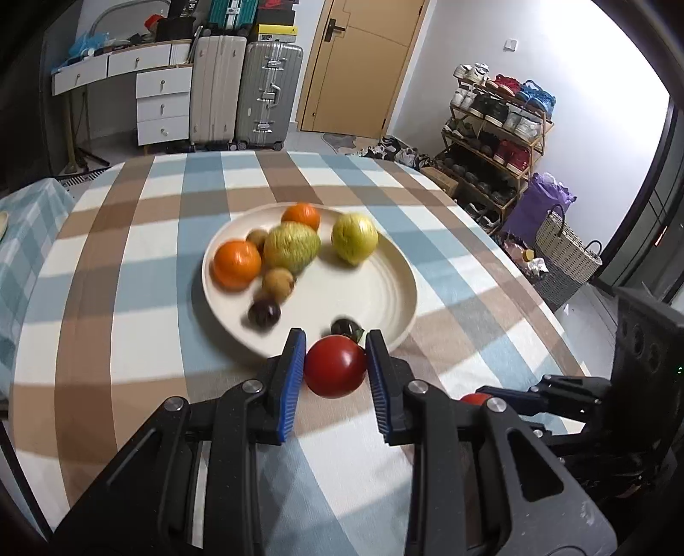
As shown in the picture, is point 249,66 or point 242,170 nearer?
point 242,170

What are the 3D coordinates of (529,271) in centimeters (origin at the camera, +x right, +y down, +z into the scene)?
(65.7, 1.4, 71.6)

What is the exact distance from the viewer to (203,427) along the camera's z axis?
63 millimetres

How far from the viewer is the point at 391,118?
2319mm

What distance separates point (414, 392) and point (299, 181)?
37.3 centimetres

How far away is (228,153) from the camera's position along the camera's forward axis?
426 millimetres

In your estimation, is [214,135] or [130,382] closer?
[130,382]

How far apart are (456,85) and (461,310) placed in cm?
220.1

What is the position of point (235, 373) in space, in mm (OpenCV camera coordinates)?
(-72, 76, 170)

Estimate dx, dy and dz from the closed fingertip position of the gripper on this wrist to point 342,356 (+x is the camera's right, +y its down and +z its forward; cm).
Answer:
(0.4, 0.5, -1.9)

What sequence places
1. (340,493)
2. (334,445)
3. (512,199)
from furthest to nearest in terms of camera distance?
(512,199) → (334,445) → (340,493)

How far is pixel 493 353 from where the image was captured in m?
0.237

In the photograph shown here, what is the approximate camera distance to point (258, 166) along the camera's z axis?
0.409 metres

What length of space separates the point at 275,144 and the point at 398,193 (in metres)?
1.420

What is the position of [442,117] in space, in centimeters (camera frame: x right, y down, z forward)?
(90.6, -126.7, 183.3)

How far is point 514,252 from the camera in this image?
0.764 meters

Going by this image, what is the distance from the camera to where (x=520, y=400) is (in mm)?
140

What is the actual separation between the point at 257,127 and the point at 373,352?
1693 millimetres

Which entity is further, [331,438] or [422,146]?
[422,146]

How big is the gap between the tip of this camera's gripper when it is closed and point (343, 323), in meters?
0.067

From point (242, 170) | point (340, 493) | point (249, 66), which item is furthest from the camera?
point (249, 66)

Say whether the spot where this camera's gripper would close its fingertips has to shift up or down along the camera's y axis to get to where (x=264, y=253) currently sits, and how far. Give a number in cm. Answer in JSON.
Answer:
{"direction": "up", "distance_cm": 4.7}

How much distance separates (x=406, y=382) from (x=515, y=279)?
383 mm

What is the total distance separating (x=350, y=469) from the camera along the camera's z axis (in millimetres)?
138

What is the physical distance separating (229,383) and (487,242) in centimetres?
45.3

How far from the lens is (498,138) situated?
127.8cm

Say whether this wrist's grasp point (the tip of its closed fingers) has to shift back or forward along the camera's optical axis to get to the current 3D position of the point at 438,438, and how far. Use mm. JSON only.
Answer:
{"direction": "back", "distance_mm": 74}
